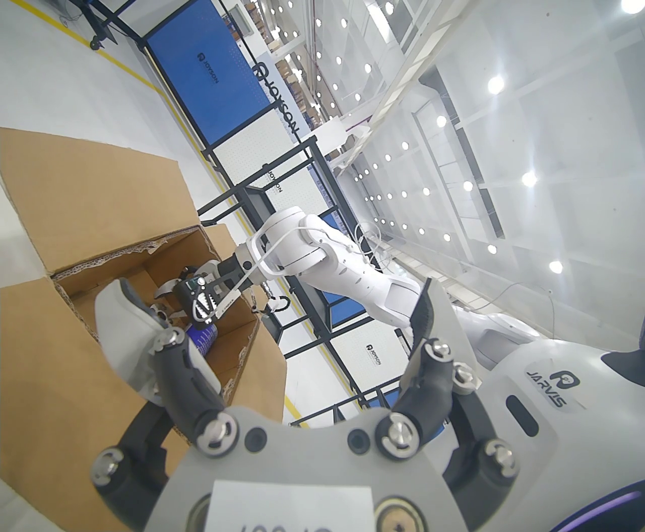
**Has pixel (211, 256) got more than 70 cm of space between it and the camera?**
No.

**Has pixel (227, 135) got more than 150 cm of space between it and the camera?**
Yes.

**Has pixel (367, 270) got more than 28 cm of space between it and the camera?**
Yes.

**Has pixel (406, 303) got more than 32 cm of space between it and the camera?**
Yes.

**Has pixel (344, 243) got more than 30 cm of space between it and the camera?**
Yes.

**Has pixel (464, 112) got more than 300 cm of space between it and the camera?**
Yes.

**Estimate the true distance between pixel (227, 135) and pixel (406, 303).**
About 310.0 cm.

**How far back from the lens is pixel (324, 33)?**
About 491.1 cm.

